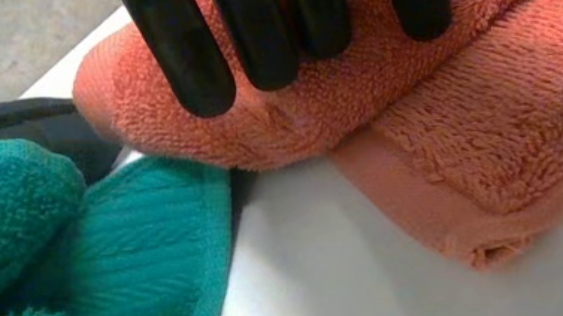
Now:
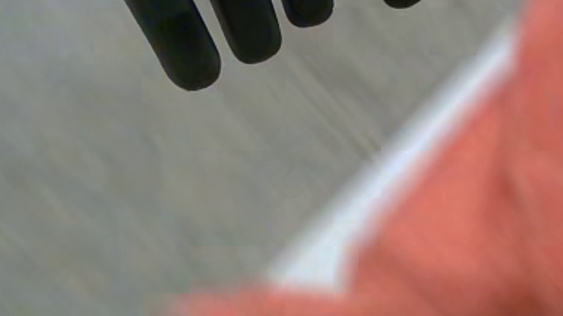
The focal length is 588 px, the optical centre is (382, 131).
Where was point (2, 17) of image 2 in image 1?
out of view
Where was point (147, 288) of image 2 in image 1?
out of view
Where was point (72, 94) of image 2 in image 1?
out of view
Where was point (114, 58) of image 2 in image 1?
out of view
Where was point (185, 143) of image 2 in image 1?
out of view
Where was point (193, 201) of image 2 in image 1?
out of view
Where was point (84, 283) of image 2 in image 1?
out of view
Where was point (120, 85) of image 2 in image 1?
out of view
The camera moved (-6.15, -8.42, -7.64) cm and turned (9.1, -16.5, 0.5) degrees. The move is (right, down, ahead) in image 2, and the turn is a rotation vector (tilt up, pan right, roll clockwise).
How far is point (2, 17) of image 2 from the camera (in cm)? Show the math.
Same point in image 1: out of view, so can't triangulate
Depth by eye ≈ 54.9 cm
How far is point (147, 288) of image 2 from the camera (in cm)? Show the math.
Same point in image 1: out of view, so can't triangulate
Depth by eye ≈ 60.5 cm
